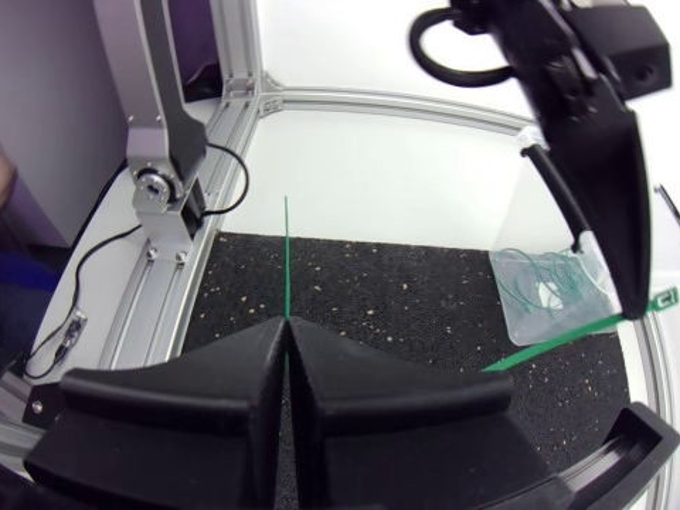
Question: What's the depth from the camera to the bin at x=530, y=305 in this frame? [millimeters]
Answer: 300 mm

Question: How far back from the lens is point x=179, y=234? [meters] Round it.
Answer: 0.32 m

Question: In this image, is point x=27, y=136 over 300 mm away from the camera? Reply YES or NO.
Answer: YES

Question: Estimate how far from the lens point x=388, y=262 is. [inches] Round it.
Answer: 15 in

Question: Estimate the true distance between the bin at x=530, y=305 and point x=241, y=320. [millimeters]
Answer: 309 mm

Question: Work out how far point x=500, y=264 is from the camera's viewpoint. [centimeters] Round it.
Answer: 37 cm

